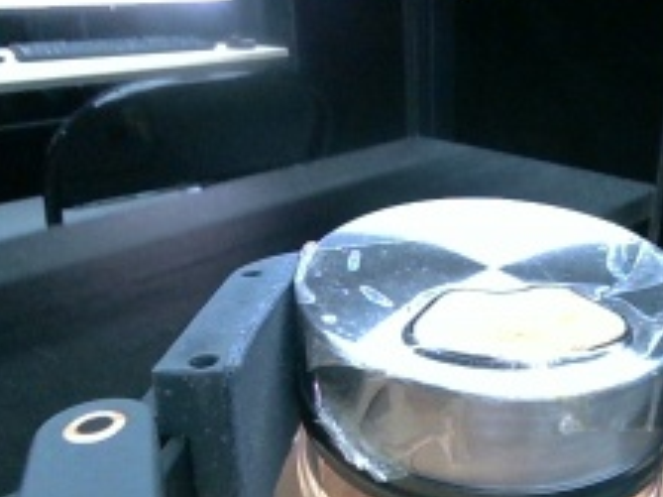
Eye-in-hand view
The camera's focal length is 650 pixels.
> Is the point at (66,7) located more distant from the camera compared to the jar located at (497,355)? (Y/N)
Y
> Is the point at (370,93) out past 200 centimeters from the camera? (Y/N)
N
